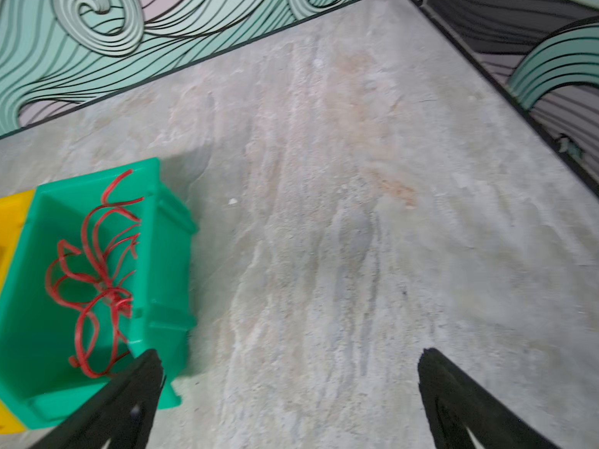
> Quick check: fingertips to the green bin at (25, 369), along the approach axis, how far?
6.0 cm
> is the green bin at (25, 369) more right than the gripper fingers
no
